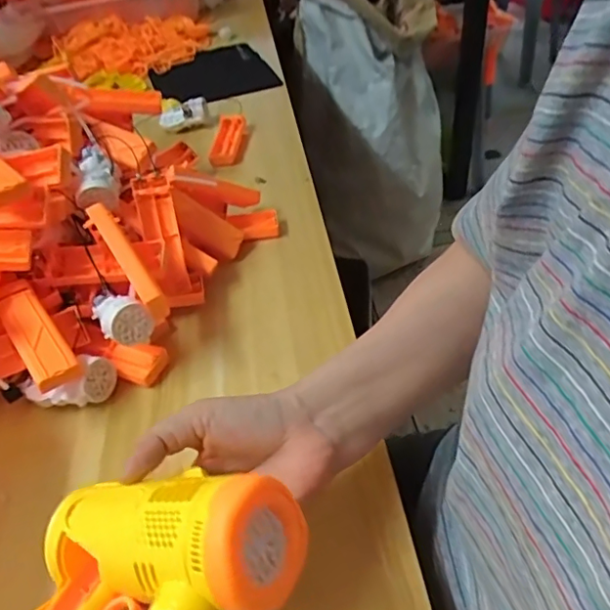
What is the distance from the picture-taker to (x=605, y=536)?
19.6 cm

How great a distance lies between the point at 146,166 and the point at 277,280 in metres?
0.166

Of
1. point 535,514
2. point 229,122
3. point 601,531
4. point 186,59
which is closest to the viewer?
point 601,531

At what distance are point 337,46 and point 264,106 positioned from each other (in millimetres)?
476

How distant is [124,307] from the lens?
0.418 m

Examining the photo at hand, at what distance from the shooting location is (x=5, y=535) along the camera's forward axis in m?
0.378

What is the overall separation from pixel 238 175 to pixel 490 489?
0.529 metres

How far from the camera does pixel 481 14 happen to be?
5.295ft

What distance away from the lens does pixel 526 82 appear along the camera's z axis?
246.1 cm

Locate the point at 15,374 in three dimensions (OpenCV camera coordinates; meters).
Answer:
(-0.230, 0.056, 0.442)

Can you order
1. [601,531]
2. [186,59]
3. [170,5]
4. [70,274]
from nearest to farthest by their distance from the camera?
[601,531] → [70,274] → [186,59] → [170,5]

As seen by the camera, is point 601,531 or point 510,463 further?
point 510,463

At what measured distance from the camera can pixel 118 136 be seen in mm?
518

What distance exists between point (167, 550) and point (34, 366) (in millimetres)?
219

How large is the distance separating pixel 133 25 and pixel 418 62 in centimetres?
71.4

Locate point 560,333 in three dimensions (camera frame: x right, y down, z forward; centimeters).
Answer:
(10.2, 1.2, 22.3)

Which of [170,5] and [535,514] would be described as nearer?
[535,514]

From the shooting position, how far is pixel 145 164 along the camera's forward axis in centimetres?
53.1

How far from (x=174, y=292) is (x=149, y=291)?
5.2 cm

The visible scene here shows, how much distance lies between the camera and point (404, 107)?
1.327 metres

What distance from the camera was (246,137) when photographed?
782mm

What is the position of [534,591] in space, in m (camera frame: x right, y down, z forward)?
(0.095, 0.118, 0.231)
